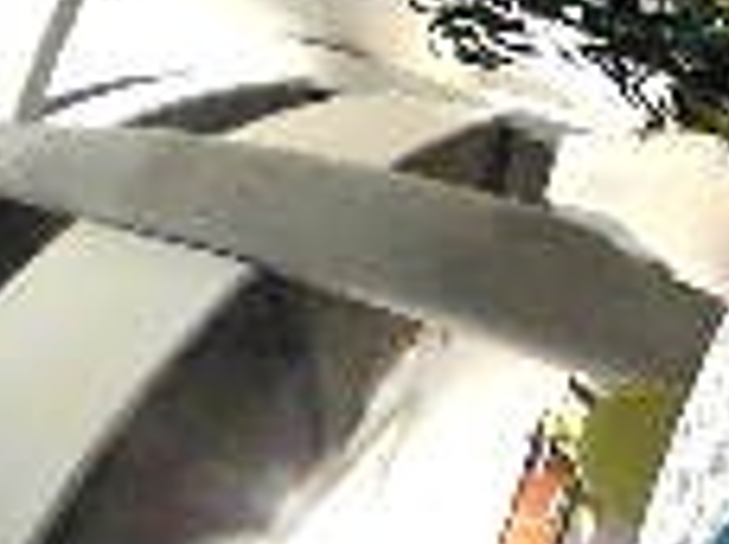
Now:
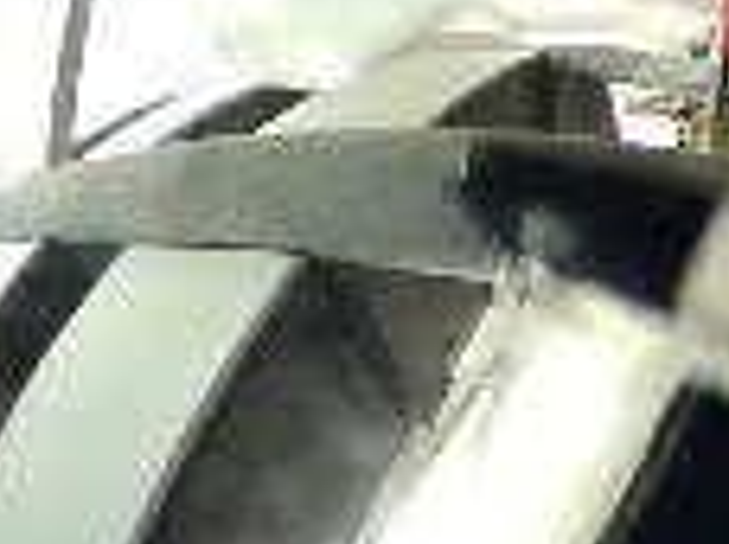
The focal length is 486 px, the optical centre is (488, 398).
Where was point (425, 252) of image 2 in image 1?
[372, 285]
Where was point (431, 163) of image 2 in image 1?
[394, 204]
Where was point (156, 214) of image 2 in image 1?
[117, 197]
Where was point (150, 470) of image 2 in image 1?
[74, 448]
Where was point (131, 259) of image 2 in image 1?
[82, 234]
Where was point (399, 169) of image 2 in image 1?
[363, 204]
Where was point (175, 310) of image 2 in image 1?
[120, 294]
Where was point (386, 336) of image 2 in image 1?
[315, 347]
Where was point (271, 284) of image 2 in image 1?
[217, 289]
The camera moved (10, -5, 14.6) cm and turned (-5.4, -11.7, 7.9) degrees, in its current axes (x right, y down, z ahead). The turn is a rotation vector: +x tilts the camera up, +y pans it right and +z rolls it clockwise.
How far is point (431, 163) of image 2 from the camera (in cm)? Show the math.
Same point in image 1: (394, 204)
Lens distortion: too large to triangulate
Depth by eye ≈ 186.2 cm
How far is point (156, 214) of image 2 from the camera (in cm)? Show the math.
Same point in image 1: (117, 197)
Lens distortion: too large to triangulate
Depth by eye ≈ 223.0 cm
